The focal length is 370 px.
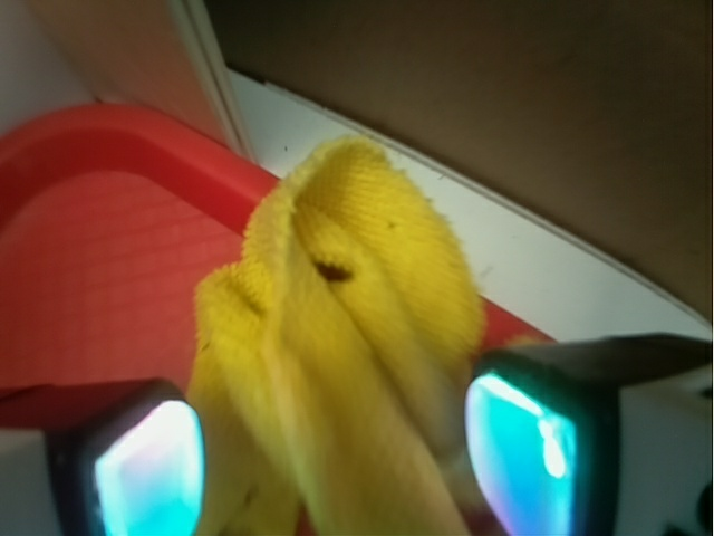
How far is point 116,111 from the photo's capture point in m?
0.13

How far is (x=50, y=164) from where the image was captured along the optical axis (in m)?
0.13

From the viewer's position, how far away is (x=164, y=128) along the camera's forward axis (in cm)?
12.7

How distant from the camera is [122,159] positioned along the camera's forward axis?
135 mm

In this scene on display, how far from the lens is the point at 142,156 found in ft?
0.43
